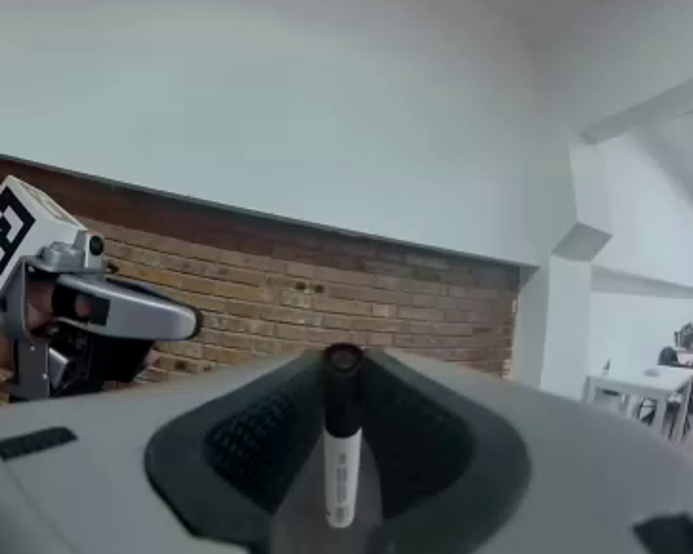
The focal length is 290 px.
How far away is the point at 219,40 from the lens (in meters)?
0.826

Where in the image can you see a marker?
(336, 455)

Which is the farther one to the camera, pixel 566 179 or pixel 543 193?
pixel 543 193

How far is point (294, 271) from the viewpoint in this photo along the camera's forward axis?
1.088m

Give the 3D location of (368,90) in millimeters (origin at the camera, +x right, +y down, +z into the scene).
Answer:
(95, -757, 1014)

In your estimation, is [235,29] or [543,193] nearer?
[235,29]

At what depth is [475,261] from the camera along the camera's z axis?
1.346 metres

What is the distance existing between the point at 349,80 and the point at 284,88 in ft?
0.907

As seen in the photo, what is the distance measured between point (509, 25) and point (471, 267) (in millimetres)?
1698

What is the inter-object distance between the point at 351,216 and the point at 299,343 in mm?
519

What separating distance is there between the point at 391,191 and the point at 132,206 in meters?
0.984

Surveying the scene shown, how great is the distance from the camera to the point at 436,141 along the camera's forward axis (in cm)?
111.6

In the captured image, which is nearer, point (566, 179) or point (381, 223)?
point (381, 223)

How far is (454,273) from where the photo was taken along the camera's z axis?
1309 mm

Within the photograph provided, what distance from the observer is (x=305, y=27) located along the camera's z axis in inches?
36.46

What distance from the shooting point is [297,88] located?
92.6 cm

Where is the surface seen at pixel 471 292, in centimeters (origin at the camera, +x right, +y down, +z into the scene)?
(59.6, 8.6, 134.2)

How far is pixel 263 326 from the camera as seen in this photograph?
3.476 ft
